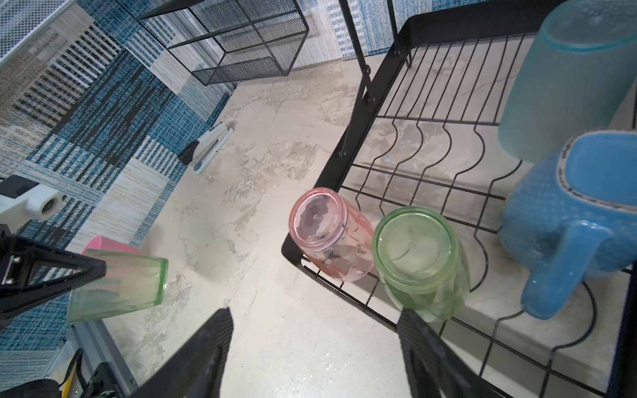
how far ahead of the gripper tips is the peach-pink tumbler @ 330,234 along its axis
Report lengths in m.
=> 0.111 metres
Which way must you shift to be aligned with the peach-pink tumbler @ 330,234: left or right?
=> right
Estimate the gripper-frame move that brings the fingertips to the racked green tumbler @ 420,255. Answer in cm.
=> 7.9 centimetres right, 2.5 centimetres down, 7.2 centimetres forward
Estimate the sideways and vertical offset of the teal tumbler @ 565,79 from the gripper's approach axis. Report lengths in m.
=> 0.192 metres right, 0.087 metres up
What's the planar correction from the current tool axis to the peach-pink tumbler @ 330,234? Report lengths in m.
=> 0.013 metres right, 0.035 metres down
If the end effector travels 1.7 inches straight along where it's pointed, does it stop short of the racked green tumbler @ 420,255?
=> yes
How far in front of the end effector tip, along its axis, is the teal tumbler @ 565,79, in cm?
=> 13.0 centimetres
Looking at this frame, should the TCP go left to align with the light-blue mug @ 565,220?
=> no
